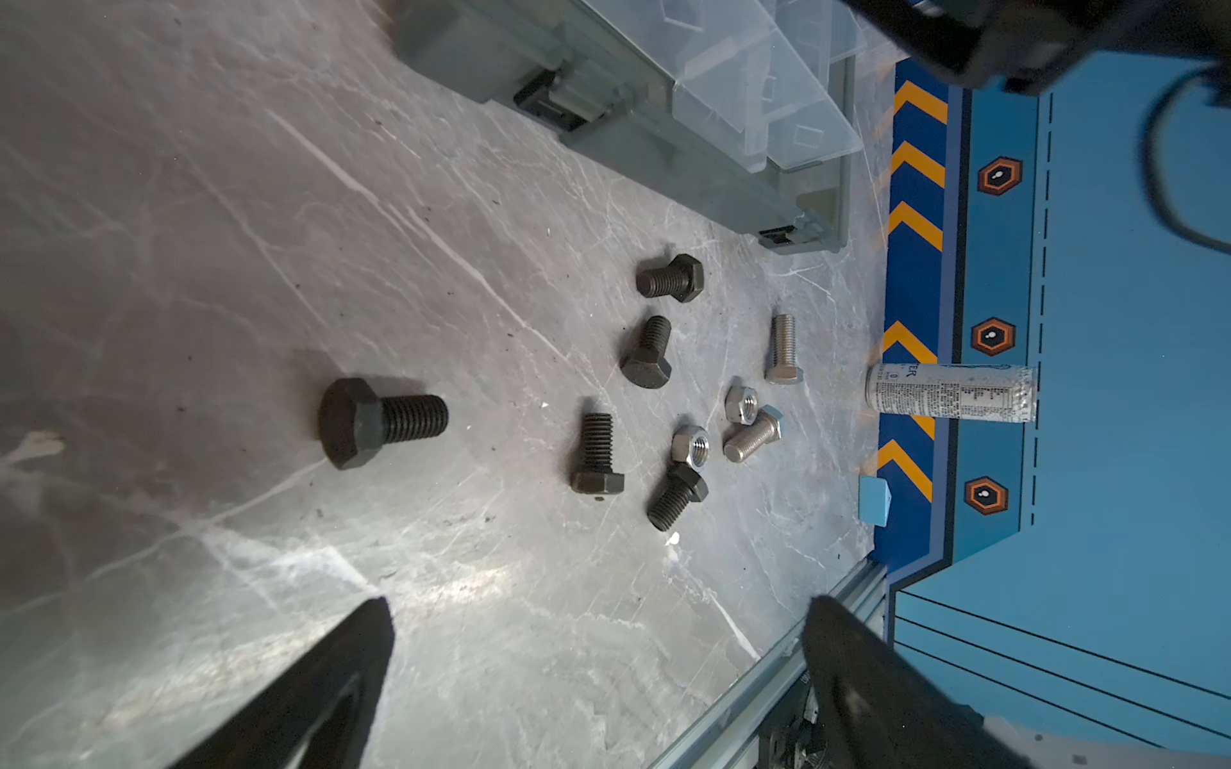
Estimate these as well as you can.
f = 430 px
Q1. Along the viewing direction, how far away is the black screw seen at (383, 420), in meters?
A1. The depth is 0.124 meters.

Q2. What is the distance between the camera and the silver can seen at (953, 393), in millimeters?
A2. 468 millimeters.

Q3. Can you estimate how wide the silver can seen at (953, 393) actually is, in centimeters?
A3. Maybe 5.4 centimeters.

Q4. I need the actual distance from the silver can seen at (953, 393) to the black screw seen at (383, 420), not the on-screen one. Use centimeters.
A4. approx 56.4 centimeters

